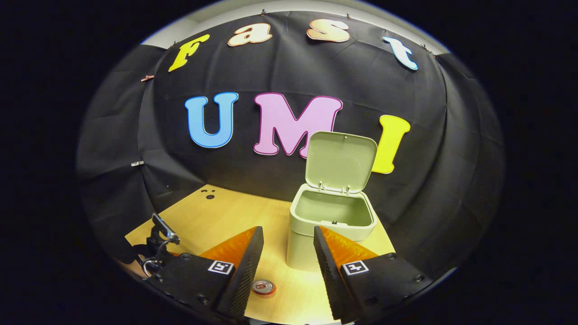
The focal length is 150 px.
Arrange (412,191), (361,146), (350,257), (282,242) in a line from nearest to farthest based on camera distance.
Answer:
(350,257)
(361,146)
(282,242)
(412,191)

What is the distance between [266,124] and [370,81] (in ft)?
1.620

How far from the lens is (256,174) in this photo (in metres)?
0.719

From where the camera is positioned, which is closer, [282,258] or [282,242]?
[282,258]

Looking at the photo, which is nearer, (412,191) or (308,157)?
(308,157)

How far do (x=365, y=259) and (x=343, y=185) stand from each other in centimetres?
36.7

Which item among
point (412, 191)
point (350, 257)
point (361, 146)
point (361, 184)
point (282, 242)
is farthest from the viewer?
point (412, 191)

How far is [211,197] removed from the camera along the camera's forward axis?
2.450ft

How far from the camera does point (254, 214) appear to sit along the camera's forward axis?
2.141ft

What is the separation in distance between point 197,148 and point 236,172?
0.274 meters

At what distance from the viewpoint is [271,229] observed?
560mm

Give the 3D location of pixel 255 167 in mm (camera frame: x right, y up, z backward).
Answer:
(-164, 0, -693)

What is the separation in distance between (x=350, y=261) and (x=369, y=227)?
0.212 meters

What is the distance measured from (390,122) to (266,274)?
78.7 centimetres

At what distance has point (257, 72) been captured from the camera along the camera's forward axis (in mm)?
473

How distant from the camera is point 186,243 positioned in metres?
0.376

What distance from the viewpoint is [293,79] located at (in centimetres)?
47.5

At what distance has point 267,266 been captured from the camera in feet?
1.196

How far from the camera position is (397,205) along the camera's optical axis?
0.640 m

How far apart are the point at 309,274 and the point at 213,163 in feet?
2.414

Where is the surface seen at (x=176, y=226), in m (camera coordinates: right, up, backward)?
(-0.504, -0.300, -0.445)

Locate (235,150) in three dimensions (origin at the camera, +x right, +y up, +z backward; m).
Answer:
(-0.256, 0.090, -0.652)

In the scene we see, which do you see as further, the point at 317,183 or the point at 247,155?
the point at 247,155
